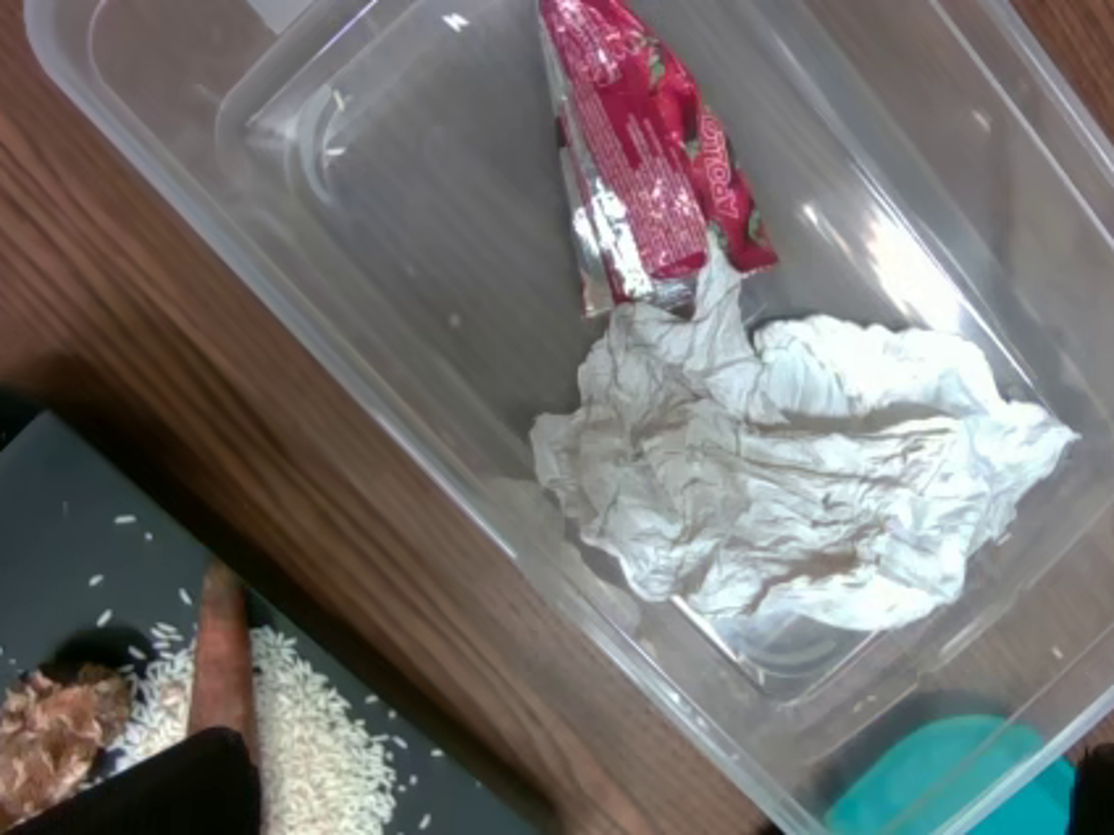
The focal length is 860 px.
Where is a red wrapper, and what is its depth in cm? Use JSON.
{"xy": [655, 182], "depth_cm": 27.1}
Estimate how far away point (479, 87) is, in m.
0.293
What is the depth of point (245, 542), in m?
0.308
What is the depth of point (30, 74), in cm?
27.9
